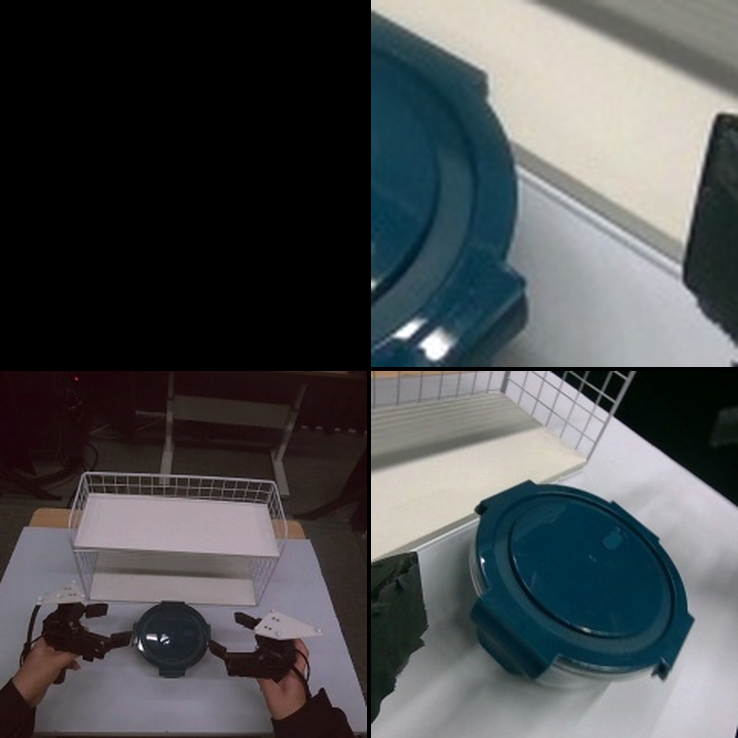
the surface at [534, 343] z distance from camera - 0.257 metres
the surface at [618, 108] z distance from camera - 0.316 metres
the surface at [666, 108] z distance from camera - 0.319 metres
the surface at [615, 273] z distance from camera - 0.281 metres
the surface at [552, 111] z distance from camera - 0.310 metres
